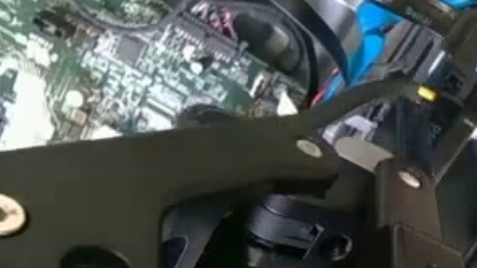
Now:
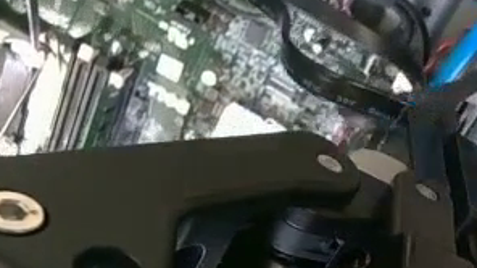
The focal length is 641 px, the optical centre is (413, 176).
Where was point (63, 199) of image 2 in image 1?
on the gripper
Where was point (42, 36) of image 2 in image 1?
out of view
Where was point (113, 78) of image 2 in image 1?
out of view
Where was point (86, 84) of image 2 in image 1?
out of view
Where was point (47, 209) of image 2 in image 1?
on the gripper
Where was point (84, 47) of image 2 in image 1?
out of view
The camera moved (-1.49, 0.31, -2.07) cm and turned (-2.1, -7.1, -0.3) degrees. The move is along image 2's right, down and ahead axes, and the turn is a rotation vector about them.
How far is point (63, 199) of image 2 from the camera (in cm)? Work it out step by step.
In image 1: it moves with the camera, so can't triangulate
Depth ≈ 7.5 cm
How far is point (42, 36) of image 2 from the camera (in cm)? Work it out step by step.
In image 1: out of view, so can't triangulate
Depth ≈ 35.7 cm
